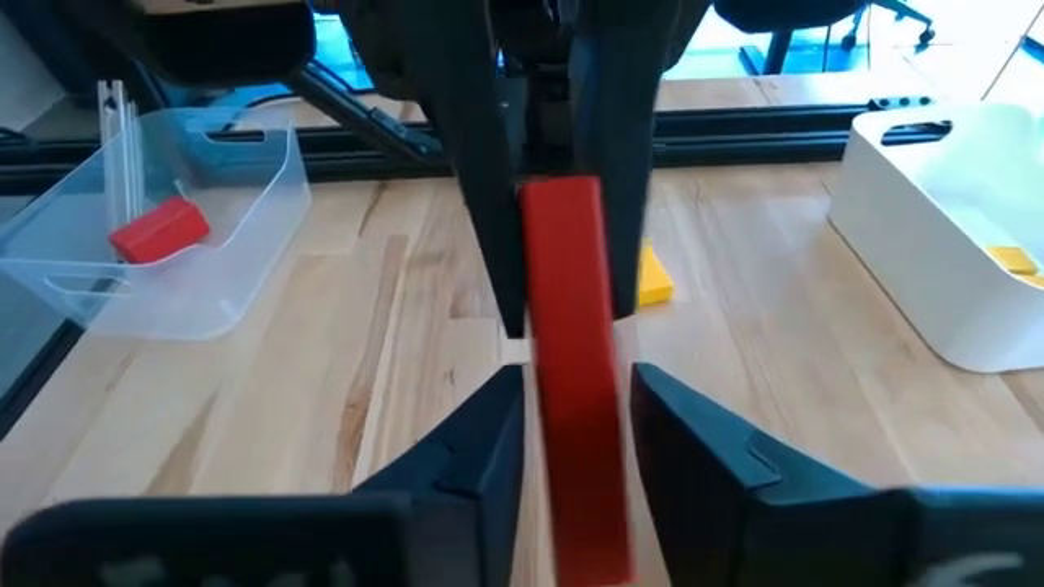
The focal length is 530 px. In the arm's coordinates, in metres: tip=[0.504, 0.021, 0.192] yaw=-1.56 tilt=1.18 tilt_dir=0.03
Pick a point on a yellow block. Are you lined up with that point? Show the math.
Yellow block: pixel (654, 279)
Where the gripper would land if lowered straight down: (584, 384)
Offset right in the image: about 0.070 m
Offset up in the image: about 0.220 m
Image right, in the arm's axes = (cos(yaw), sin(yaw)) = (cos(-1.56), sin(-1.56)) = (0.011, -1.000)
Image up, in the arm's axes = (-sin(yaw), cos(yaw)) = (1.000, 0.011)
Move = offset right * image right + offset up * image up = 0.070 * (0.011, -1.000) + 0.220 * (1.000, 0.011) = (0.221, -0.068) m
Target = tip + move = (0.504, 0.021) + (0.221, -0.068) = (0.725, -0.047) m
Distance to move = sqrt(0.221^2 + (-0.068)^2) = 0.231 m
Lined up (within 0.02 m)? 0.231 >= 0.02, so no
